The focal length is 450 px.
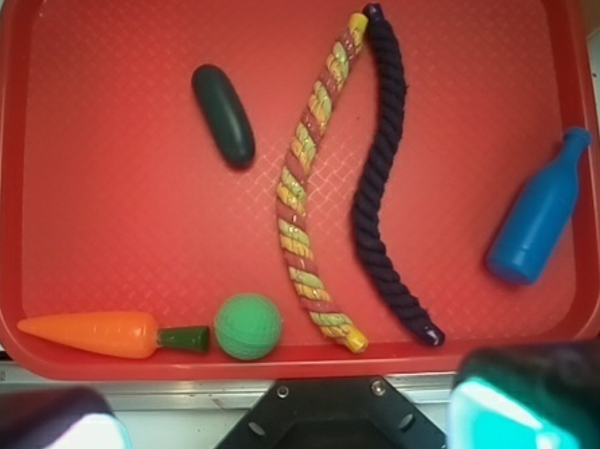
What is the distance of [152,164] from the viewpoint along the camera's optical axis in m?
0.297

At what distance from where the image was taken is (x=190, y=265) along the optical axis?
28.8 cm

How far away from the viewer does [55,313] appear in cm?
28.0

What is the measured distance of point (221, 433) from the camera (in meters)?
0.278

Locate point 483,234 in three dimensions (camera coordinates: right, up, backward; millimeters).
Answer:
(124, -6, -299)

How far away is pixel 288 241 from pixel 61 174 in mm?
161

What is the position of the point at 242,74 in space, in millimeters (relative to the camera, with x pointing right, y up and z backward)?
(-39, 103, -309)

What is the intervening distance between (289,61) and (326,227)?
118 millimetres

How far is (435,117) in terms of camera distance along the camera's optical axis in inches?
12.20

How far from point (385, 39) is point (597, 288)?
0.216m

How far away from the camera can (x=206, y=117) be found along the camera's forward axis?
29.4 cm

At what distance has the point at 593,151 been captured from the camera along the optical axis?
29.6cm

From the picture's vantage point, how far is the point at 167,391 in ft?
0.923

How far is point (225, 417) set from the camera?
0.280 meters

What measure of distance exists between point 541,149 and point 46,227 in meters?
0.343

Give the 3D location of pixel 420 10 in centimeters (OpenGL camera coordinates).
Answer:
(8.6, 15.3, -32.1)

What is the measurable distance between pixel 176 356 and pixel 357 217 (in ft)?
0.480

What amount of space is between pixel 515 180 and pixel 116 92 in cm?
28.1
